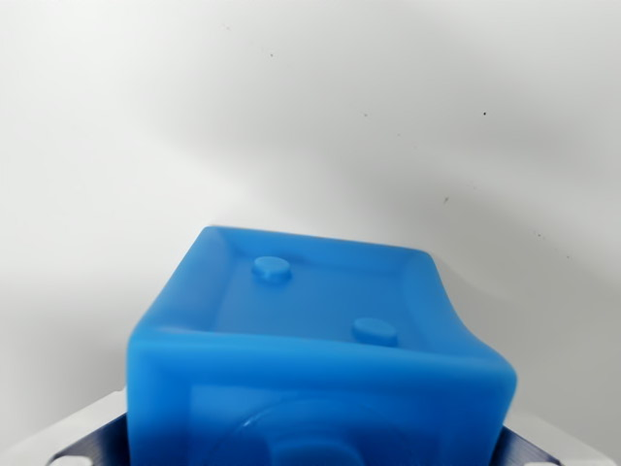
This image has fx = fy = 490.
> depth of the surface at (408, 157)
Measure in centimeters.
10.9 cm, roughly.
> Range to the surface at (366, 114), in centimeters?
About 10.6 cm.
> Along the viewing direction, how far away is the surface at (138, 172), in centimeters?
Approximately 11.0 cm.
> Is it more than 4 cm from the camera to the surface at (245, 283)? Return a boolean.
true
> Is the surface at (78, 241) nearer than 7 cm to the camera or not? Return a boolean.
false
